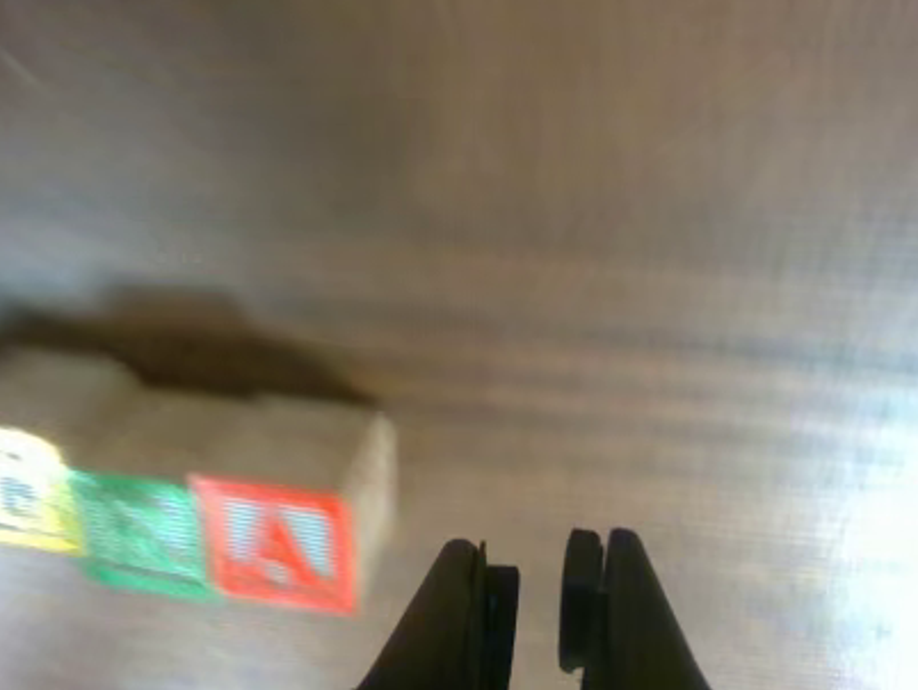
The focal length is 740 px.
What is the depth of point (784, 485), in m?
0.154
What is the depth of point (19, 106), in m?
0.144
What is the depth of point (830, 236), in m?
0.132
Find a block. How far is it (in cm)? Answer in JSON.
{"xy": [293, 483], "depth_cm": 13.9}
